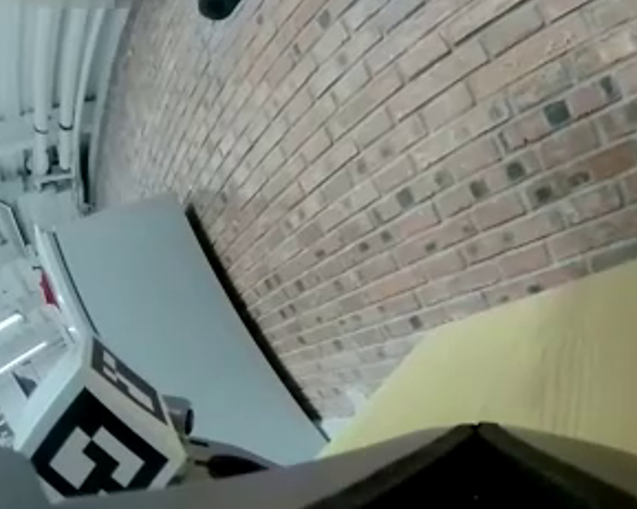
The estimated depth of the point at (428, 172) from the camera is 26.4 in.
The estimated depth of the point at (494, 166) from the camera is 21.9 in.
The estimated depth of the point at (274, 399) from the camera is 53.9 in.
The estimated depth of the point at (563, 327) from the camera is 11.2 in.
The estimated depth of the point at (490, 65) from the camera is 19.6 in.
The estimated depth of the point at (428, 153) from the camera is 25.8 in.
